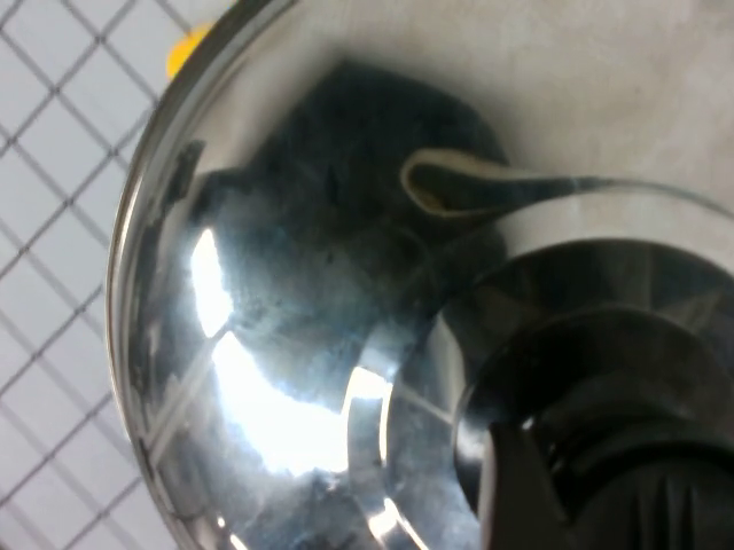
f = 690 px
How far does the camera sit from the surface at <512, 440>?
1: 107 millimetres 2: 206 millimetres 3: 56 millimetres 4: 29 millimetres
1
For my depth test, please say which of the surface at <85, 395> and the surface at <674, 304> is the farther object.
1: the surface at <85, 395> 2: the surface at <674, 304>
1
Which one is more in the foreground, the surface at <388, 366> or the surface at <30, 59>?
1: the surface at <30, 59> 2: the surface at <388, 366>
2
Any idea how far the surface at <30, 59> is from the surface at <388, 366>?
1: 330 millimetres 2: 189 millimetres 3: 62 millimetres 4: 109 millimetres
1
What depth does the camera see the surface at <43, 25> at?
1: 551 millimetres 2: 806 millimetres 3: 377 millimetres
3
